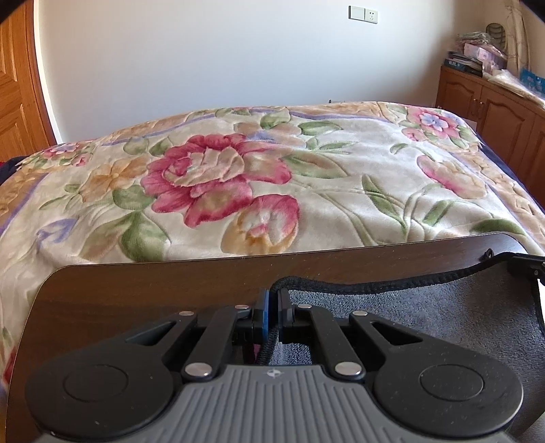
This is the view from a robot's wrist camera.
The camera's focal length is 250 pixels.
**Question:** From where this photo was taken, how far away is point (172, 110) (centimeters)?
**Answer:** The depth is 118.6 centimeters.

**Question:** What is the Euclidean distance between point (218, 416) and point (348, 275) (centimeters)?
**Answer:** Looks like 19.9 centimeters.

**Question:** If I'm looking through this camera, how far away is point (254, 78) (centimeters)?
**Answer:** Depth: 113.5 centimeters.

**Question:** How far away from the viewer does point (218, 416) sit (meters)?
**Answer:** 0.043 meters, roughly.

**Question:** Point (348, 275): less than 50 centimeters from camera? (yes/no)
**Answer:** Yes.

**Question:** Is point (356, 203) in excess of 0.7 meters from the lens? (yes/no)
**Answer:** No.

